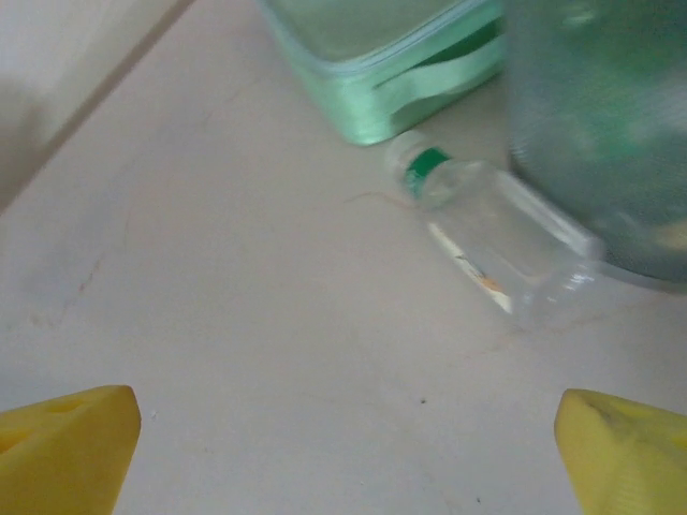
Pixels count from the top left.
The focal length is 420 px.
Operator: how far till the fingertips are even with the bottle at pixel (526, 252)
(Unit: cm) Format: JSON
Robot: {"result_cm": 14.5}
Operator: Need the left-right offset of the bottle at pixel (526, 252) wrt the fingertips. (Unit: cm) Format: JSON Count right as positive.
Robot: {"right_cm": 10.1}
